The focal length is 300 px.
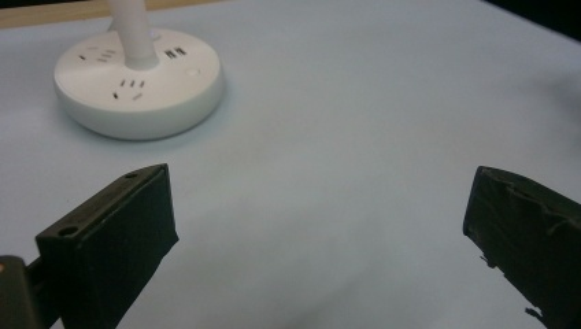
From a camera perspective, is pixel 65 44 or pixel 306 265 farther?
pixel 65 44

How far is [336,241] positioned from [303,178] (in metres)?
0.05

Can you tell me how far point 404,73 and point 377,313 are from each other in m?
0.26

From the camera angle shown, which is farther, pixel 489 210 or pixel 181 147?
pixel 181 147

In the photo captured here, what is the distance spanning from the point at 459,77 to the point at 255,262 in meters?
0.31

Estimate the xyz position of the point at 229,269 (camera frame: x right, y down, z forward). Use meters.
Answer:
(-0.033, 0.057, 0.161)

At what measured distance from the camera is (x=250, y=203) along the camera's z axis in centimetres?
19.0

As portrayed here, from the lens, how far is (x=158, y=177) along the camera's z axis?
0.08 metres

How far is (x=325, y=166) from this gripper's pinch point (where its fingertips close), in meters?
0.11

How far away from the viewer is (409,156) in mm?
237

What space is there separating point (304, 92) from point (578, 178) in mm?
242

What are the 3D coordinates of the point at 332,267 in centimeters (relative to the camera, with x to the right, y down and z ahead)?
(2.4, 5.9, 16.9)

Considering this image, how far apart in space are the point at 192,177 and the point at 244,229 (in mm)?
52

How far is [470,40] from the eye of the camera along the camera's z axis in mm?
409

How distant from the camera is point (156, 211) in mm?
78

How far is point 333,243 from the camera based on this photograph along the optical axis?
0.588 feet

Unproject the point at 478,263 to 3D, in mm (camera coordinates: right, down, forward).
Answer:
(117, 61, 183)

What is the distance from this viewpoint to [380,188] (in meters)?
0.21

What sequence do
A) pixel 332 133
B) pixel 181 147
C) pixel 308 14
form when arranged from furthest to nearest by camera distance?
1. pixel 308 14
2. pixel 332 133
3. pixel 181 147

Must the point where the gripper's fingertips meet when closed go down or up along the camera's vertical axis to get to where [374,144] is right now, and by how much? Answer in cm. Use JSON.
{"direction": "up", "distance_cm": 2.4}

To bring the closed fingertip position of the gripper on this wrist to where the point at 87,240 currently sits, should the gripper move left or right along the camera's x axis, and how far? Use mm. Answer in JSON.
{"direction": "left", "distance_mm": 49}

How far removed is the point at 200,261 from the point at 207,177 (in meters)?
0.06

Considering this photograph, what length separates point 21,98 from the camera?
22.6 cm

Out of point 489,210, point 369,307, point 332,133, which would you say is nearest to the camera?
point 489,210

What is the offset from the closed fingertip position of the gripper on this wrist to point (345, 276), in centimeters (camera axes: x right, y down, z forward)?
(2.2, 5.5, 5.3)

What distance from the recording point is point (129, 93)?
0.20 m

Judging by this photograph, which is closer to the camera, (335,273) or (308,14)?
(335,273)
